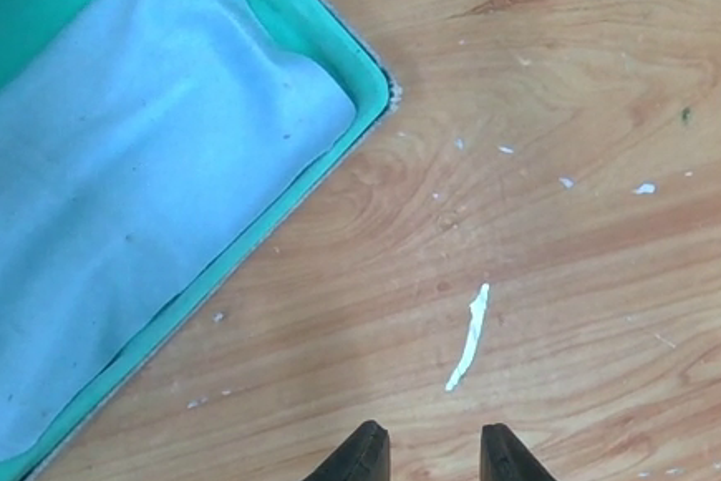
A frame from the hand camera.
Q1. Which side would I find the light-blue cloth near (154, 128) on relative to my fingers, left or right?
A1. Left

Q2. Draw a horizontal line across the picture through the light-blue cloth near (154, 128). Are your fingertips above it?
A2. No

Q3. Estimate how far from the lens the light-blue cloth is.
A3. 0.181 m

